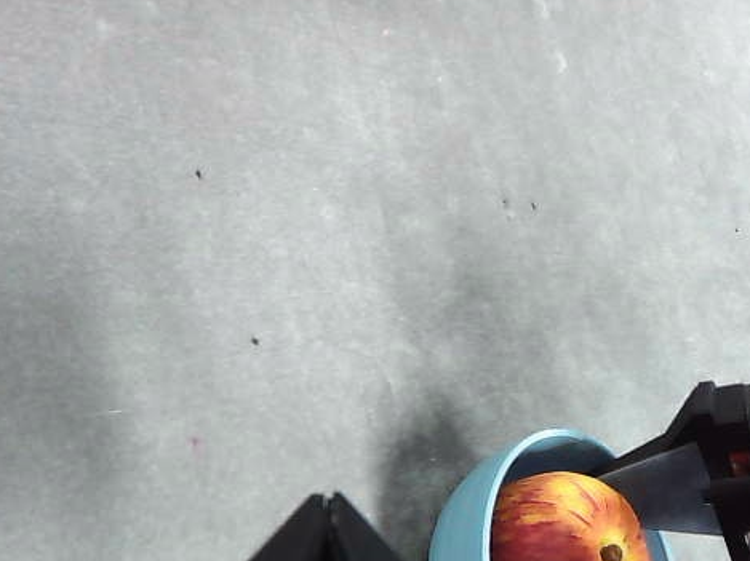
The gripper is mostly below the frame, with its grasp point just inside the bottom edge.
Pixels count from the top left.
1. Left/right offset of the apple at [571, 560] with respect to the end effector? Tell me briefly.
I'd say 8.7 centimetres right.
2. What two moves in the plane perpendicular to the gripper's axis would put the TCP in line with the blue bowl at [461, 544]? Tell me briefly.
The gripper should go 4.8 centimetres right and 7.9 centimetres down.
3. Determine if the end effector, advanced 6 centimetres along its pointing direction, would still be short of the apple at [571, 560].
Yes.
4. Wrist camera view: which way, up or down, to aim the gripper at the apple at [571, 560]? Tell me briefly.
Shift down.
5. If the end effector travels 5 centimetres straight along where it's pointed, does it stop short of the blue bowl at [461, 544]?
Yes.
